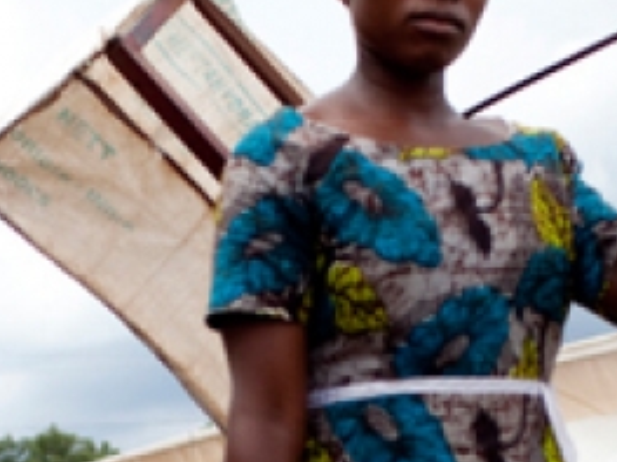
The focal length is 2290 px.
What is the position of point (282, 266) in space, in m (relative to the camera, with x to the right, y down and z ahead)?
(-0.03, 0.04, 2.51)

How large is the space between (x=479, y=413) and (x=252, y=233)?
1.04ft

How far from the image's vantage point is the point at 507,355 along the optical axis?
2539 millimetres

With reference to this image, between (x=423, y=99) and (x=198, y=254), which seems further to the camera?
(x=198, y=254)

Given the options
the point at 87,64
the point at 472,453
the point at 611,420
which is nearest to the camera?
the point at 472,453

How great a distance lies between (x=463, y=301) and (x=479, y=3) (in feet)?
1.22

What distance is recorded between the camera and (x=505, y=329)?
2.53 meters

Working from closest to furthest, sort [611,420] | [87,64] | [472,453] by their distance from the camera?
1. [472,453]
2. [87,64]
3. [611,420]

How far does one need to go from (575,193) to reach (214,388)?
10.6ft

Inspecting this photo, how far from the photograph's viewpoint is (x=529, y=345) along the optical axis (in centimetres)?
258

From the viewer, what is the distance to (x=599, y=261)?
2.71m

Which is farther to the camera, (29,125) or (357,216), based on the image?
(29,125)

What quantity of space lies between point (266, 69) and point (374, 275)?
315 cm

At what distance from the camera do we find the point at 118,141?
5660 mm

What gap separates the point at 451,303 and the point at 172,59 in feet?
10.4

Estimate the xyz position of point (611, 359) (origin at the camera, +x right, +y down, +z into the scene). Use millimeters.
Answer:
(2780, 1188, 21206)

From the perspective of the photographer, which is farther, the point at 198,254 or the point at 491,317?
the point at 198,254

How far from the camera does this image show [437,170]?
2.56 m

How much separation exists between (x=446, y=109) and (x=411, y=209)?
0.76 ft

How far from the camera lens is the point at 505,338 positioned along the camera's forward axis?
253cm

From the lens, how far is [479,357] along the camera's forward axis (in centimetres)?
251

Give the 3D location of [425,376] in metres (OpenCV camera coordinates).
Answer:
(0.13, 0.16, 2.49)

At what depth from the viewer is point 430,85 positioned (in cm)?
269
